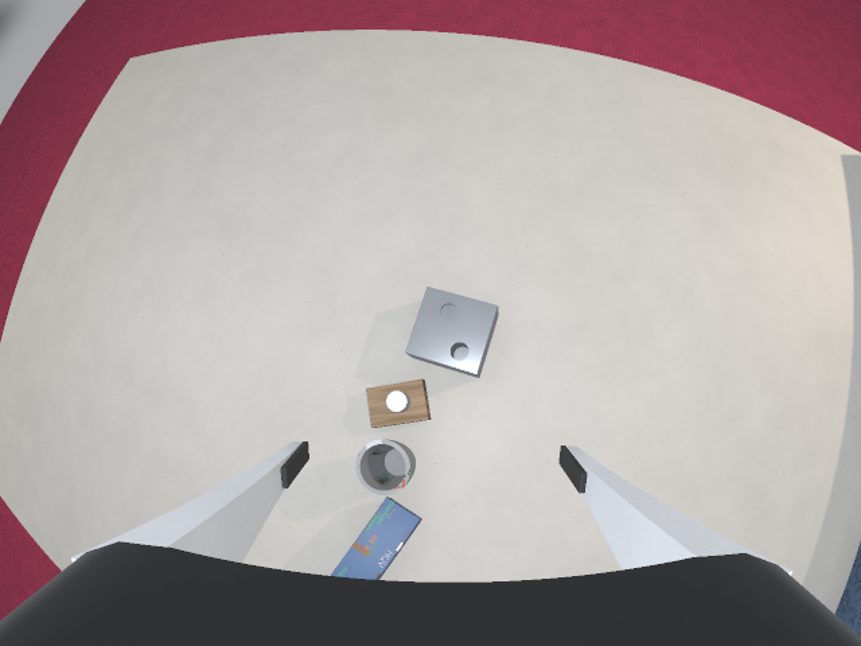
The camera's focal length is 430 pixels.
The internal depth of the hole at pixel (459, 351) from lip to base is 1.1 inches.
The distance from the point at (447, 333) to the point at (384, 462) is 6.0 inches.
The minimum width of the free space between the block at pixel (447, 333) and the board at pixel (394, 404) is 0.7 inches.
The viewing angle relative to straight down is 16 deg.
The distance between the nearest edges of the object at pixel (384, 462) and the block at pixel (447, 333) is 3.4 inches.
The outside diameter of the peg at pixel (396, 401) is 0.8 inches.
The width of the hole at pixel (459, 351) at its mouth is 0.7 inches.
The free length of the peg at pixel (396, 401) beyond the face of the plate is 0.7 inches.
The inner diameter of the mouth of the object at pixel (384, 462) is 1.7 inches.
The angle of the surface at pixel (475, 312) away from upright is 90 deg.
